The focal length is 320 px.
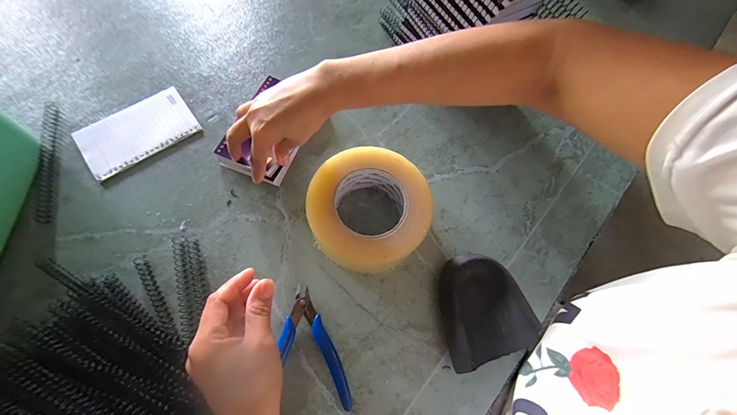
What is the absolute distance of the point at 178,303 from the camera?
1.102 ft

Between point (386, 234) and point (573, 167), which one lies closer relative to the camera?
point (386, 234)

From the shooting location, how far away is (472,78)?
0.276 m

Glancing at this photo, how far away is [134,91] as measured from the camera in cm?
42.6

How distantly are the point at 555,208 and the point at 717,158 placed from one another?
0.226 m

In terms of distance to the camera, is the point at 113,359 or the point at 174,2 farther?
the point at 174,2

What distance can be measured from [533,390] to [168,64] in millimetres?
567

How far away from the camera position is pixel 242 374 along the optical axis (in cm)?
23.4

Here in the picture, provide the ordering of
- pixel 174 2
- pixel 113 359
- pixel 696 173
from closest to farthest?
pixel 696 173
pixel 113 359
pixel 174 2

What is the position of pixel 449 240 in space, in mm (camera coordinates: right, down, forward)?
(96, 39, 383)

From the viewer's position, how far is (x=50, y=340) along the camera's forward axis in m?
0.294

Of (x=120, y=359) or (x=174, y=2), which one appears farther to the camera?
(x=174, y=2)

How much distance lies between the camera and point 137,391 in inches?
11.12

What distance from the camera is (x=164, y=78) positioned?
43.8 centimetres

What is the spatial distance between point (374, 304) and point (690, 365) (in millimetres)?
244

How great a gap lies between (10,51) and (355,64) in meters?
0.514

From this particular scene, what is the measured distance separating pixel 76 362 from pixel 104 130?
26.8cm

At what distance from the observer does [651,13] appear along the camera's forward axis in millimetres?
601

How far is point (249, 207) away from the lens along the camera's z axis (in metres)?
0.380

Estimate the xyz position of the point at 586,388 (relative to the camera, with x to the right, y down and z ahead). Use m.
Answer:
(0.159, 0.131, 0.235)

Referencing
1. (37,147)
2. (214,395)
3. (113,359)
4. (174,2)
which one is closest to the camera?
(214,395)

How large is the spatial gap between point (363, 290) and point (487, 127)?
0.908 ft

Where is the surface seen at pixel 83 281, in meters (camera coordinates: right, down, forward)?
(-0.296, 0.077, 0.336)
